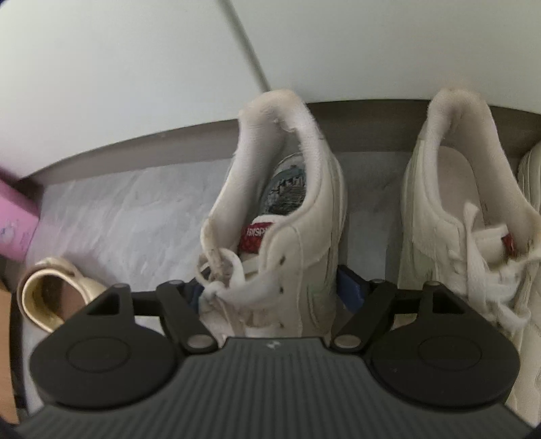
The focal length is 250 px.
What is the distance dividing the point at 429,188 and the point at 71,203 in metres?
0.587

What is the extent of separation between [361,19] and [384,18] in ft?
0.045

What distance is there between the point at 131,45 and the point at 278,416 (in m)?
0.222

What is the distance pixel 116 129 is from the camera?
24.0 centimetres

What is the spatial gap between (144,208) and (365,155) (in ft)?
0.914

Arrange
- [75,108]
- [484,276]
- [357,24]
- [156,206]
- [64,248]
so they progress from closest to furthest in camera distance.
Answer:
[484,276] → [357,24] → [75,108] → [156,206] → [64,248]

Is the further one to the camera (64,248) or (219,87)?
(64,248)

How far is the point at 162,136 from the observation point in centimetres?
27.2

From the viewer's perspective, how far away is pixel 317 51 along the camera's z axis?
0.137 metres

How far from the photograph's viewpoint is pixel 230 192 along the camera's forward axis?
0.137 meters

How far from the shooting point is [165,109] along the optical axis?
0.207 m

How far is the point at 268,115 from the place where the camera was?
13.7 cm

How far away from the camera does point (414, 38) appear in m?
0.110

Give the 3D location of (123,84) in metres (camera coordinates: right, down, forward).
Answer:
(-0.136, -0.116, 0.175)

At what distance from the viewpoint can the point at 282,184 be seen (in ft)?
0.476

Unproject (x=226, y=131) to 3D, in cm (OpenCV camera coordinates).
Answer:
(-5.2, -8.6, 25.6)

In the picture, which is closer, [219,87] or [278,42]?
[278,42]

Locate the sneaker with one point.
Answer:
[271,236]
